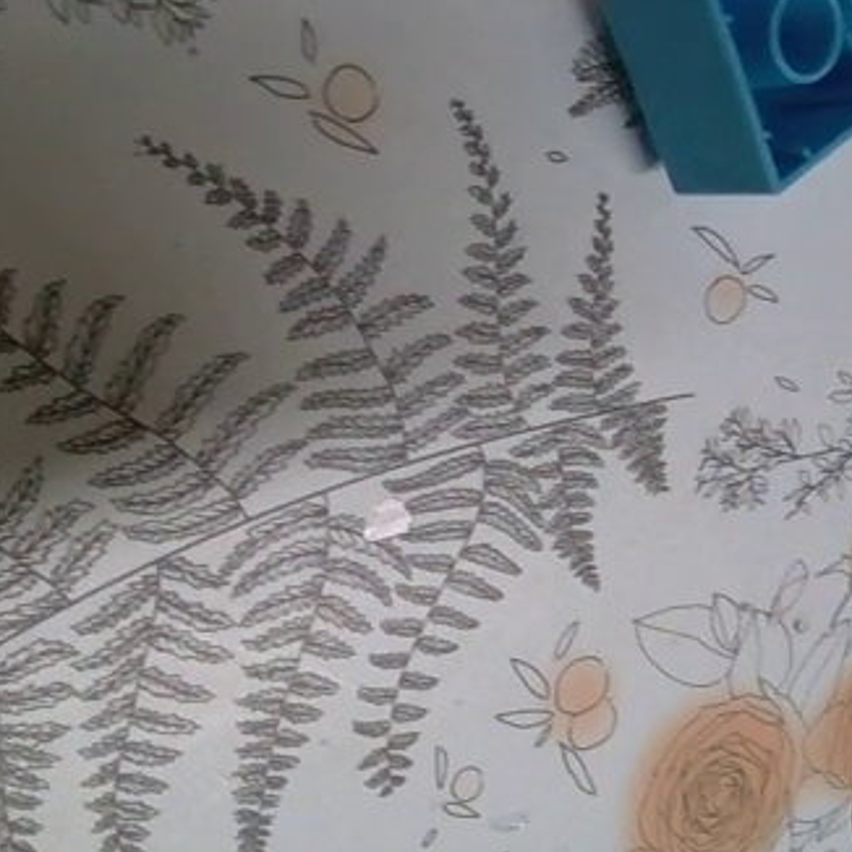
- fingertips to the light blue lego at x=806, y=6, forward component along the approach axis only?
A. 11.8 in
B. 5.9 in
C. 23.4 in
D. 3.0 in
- D
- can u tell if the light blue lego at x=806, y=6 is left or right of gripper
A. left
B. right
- B
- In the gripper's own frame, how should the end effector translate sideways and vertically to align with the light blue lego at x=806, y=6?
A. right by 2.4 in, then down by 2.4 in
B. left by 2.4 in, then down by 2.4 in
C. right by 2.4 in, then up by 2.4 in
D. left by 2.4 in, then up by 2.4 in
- C
